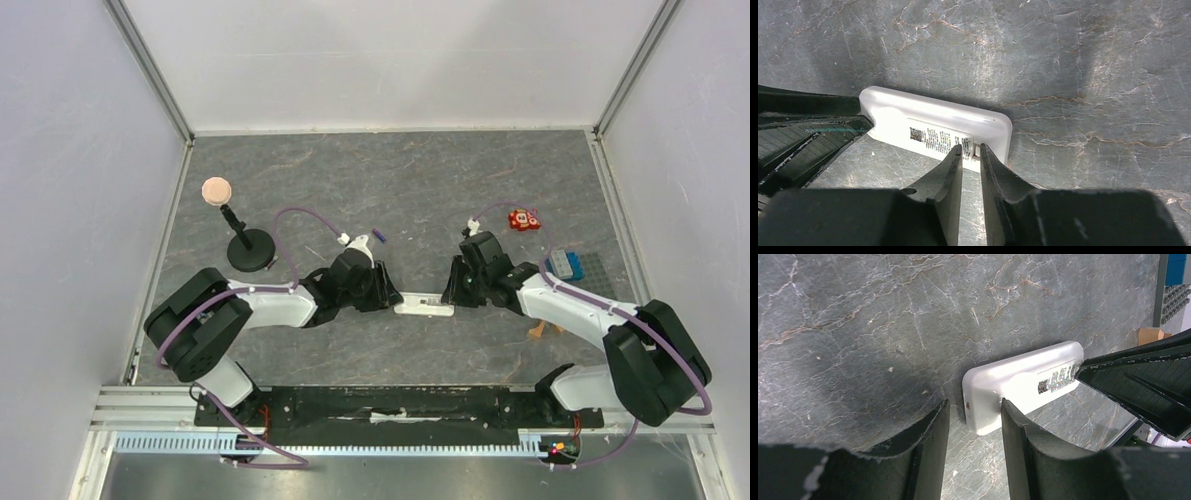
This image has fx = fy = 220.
The remote seen at (937, 120): more than 40 cm from the lens or not? Write 1 for yes and 0 for no.
Answer: 0
distance camera the spot at (972, 135)
(Unit: centimeters)
Answer: 15.5 cm
Let me know the depth of the spot at (1009, 19). (Unit: centimeters)
Answer: 13.4 cm
Looking at this photo, would you say the spot at (875, 106) is nearer to the camera than the spot at (1182, 71)? Write 1 for yes and 0 for no.
Answer: 0
How distant is the spot at (898, 29) from the remote seen at (937, 120)? (Unit: centimeters)
Answer: 7.6 cm
